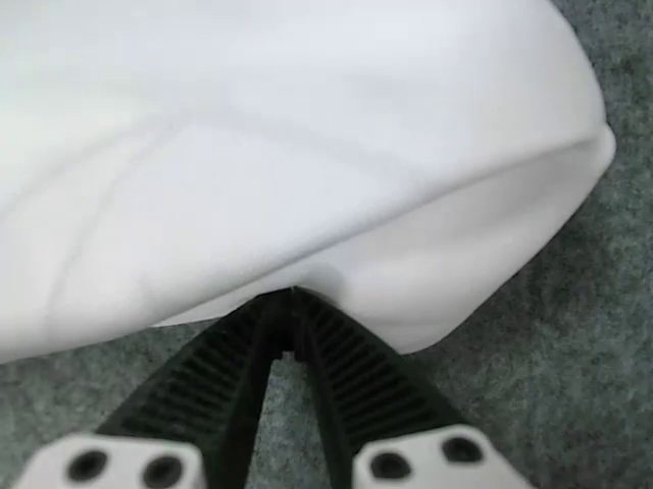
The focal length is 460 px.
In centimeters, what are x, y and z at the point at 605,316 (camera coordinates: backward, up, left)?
(-13.6, -2.3, -8.3)

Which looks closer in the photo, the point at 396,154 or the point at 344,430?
the point at 344,430

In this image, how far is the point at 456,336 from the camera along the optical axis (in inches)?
5.36

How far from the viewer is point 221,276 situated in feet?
0.384

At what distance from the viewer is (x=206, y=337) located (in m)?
0.101

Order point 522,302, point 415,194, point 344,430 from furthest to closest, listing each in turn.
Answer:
point 522,302 > point 415,194 > point 344,430

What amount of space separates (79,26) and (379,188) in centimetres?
9.8

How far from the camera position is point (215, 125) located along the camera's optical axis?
4.81 inches

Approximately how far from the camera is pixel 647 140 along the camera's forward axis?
0.139 m

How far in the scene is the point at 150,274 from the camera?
0.117 metres

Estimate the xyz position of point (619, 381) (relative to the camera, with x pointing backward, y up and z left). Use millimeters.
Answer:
(-135, -42, -87)

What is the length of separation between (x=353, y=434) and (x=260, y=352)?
1.19 inches

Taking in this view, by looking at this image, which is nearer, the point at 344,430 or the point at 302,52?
the point at 344,430

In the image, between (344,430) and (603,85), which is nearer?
(344,430)

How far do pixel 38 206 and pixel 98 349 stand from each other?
0.046 meters

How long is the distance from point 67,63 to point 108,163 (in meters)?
0.034

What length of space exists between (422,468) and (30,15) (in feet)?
0.517

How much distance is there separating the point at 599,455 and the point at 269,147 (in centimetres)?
12.9

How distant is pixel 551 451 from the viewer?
13.4 centimetres

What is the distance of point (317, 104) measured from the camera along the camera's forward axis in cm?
12.2

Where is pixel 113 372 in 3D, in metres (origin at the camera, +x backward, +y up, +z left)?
(-0.138, -0.040, 0.061)

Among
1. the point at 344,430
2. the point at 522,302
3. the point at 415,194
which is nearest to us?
the point at 344,430

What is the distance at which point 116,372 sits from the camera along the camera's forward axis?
0.453ft
